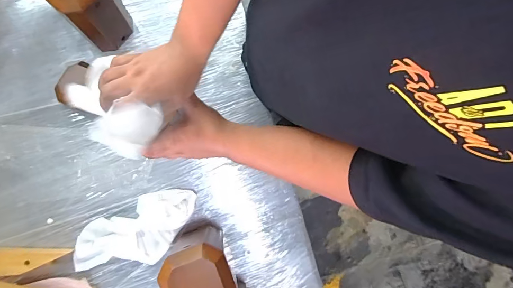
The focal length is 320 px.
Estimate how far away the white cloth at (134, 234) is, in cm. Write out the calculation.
Edge pixels: (75, 270), (195, 193)
Actual size ≈ 26.7 cm
Size in pixels = √((195 - 75)² + (270 - 193)²) = 143 px
Distance = focal length · actual size / size in pixels = 320 · 26.7 / 143 = 59.7 cm
